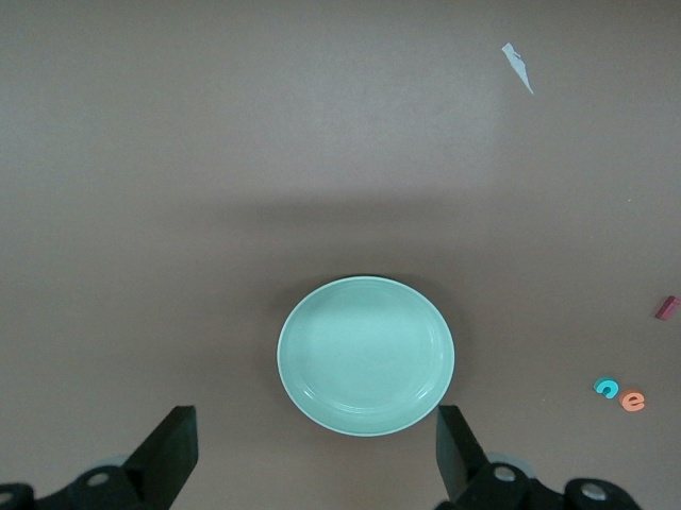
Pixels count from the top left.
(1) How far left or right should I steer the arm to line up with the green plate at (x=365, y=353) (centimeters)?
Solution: 3.5 right
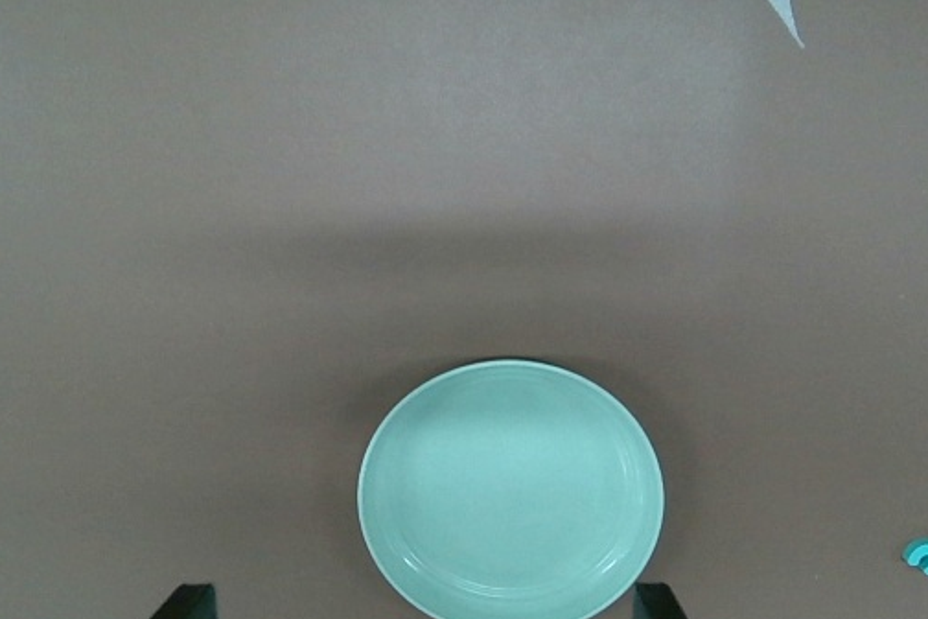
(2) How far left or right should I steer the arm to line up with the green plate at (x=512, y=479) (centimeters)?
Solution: 3.7 right
